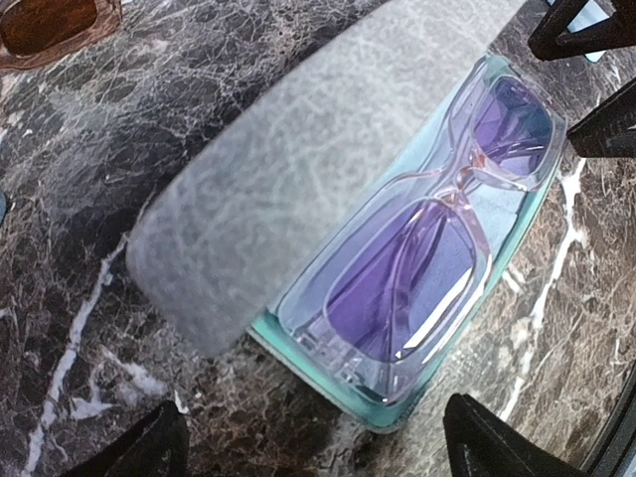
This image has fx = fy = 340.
Looking through the camera, the spot at (x=449, y=428) is about 8.8 cm away.
The segment joining the spot at (x=86, y=205) and the spot at (x=238, y=228) has a length of 11.3 cm.
Of the spot at (x=118, y=15) and the spot at (x=238, y=228), the more remote from the camera is the spot at (x=118, y=15).
In this image, the spot at (x=86, y=205) is behind the spot at (x=381, y=27) by roughly 7.3 cm.
A straight line from the spot at (x=423, y=440) to the spot at (x=118, y=15) would be 23.2 cm long.
Straight-line distance, the spot at (x=449, y=428) to the spot at (x=505, y=346): 5.2 cm.
